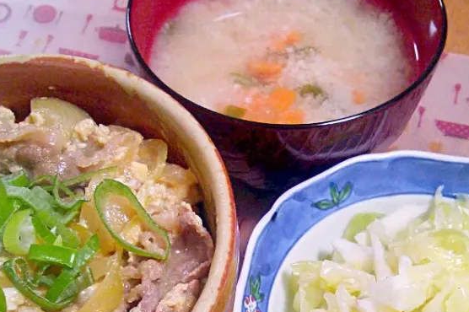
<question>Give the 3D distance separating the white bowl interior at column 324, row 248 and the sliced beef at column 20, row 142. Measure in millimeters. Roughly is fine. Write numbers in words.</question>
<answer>One hundred twelve millimetres</answer>
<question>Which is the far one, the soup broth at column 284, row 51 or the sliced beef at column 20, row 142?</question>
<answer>The soup broth</answer>
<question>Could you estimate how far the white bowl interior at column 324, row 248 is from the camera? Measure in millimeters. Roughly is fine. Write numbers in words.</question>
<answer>Three hundred thirty-eight millimetres</answer>
